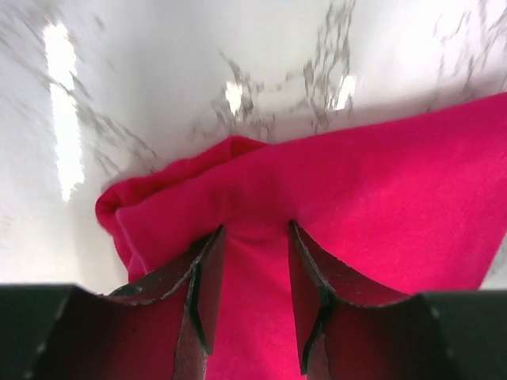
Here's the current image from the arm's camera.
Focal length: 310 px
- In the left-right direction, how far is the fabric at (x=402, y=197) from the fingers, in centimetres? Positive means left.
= -8.4
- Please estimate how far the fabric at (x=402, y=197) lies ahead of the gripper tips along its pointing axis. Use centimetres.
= 2.8
